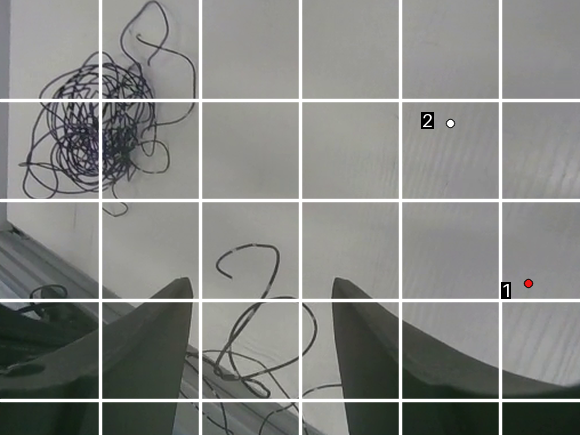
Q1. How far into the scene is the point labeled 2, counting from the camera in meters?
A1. 0.256 meters

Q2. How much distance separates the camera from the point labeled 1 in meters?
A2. 0.236 meters

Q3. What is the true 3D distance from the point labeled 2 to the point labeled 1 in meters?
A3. 0.095 meters

